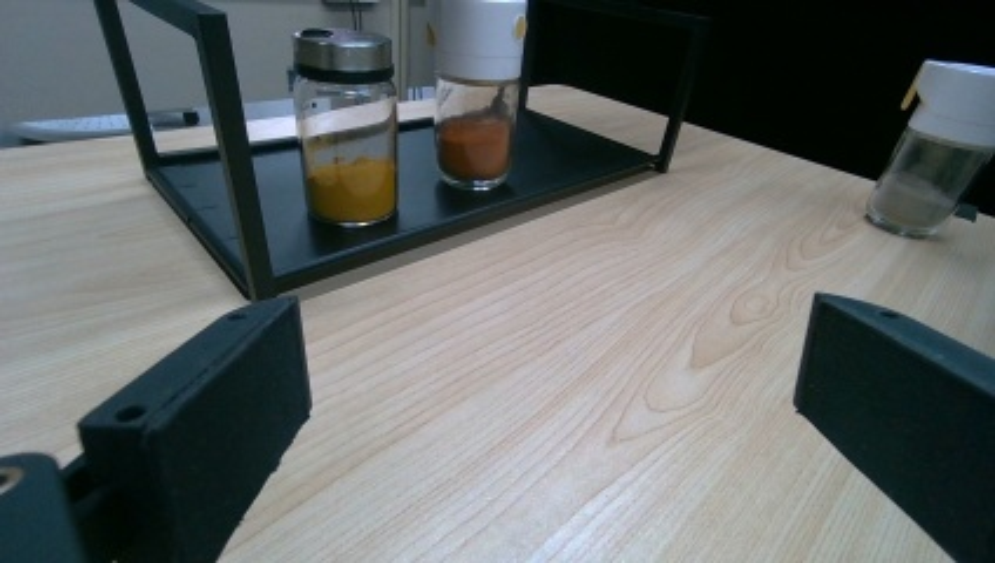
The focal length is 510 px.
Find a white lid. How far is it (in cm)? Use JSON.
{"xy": [953, 102], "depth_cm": 42.9}
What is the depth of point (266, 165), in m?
0.443
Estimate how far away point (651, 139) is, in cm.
69.2
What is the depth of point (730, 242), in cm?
43.7
